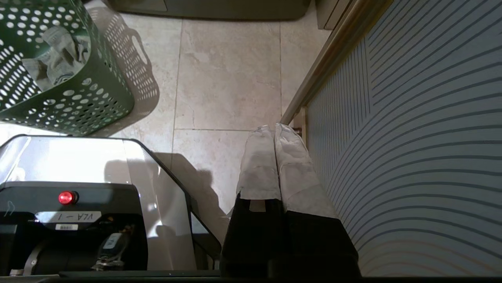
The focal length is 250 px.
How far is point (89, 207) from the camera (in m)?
0.477
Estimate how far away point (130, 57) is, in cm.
80.4
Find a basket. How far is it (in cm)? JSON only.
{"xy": [72, 109], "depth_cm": 55.4}
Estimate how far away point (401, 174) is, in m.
0.282
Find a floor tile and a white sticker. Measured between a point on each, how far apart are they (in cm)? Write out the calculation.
Floor tile: pixel (229, 83), depth ≈ 80.2 cm
White sticker: pixel (46, 216), depth ≈ 47.0 cm
Gap across the image ≈ 45.6 cm
Depth gap = 80.2 - 47.0 = 33.2 cm
Straight-line distance = √(gap across the image² + depth gap²) = √(45.6² + 33.2²) = 56.4 cm
